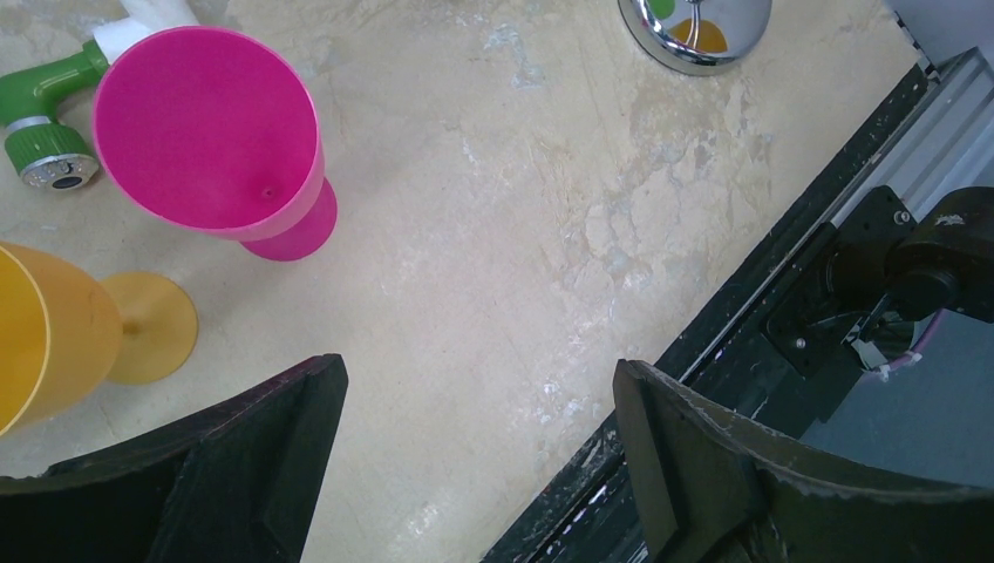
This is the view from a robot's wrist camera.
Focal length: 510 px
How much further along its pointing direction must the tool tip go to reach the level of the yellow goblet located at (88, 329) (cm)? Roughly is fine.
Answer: Projected onto the approach axis, the distance from the fingertips to the yellow goblet located at (88, 329) comes to 5 cm.
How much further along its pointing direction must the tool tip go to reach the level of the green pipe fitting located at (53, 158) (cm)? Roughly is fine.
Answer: Projected onto the approach axis, the distance from the fingertips to the green pipe fitting located at (53, 158) comes to 17 cm.
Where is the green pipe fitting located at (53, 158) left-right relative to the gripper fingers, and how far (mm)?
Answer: Lining my fingers up with the green pipe fitting located at (53, 158) takes a sideways move of 260 mm left.
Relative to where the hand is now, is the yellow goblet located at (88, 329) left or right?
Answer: With respect to the fingers, the yellow goblet located at (88, 329) is located on the left.
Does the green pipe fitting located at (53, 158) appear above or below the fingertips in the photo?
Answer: The green pipe fitting located at (53, 158) appears above the fingertips in the photo.
